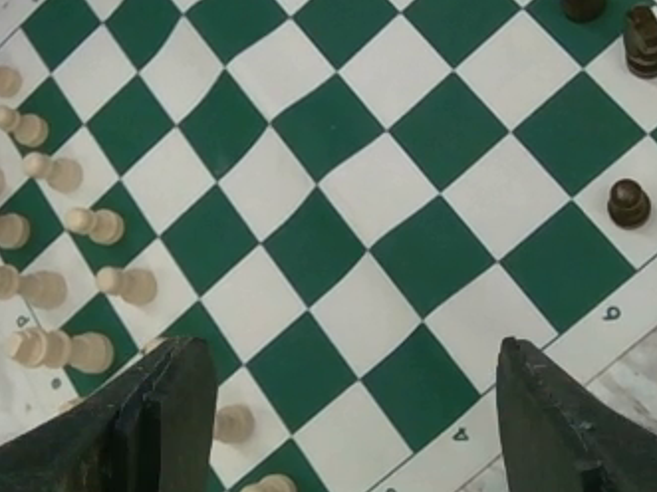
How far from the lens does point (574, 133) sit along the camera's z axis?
328 millimetres

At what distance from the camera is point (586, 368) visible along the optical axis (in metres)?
0.312

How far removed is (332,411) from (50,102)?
215 mm

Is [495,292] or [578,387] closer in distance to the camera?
[578,387]

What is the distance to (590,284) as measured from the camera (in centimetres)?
31.6

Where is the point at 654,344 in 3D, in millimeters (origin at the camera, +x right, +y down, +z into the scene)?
(118, 36, 305)

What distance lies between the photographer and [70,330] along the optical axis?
1.334 ft

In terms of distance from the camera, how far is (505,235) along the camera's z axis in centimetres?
33.2

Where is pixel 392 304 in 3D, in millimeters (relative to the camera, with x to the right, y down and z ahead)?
(26, 24, 346)

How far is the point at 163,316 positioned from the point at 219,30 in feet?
0.434

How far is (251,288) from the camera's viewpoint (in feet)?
1.223

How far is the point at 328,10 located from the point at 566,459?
32.0 cm

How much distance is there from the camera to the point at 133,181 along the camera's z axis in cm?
40.7

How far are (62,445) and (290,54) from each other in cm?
30.7

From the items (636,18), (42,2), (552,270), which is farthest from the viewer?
(42,2)

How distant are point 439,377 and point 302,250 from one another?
80mm

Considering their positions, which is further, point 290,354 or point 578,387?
point 290,354

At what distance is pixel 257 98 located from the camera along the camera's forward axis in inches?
15.13

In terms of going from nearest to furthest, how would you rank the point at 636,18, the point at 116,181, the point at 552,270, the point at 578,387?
the point at 578,387 → the point at 636,18 → the point at 552,270 → the point at 116,181

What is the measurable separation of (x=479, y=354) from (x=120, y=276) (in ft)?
0.518

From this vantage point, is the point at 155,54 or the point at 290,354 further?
the point at 155,54

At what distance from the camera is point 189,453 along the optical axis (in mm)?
131

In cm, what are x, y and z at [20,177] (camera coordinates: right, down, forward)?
(-15.1, -3.4, 43.5)
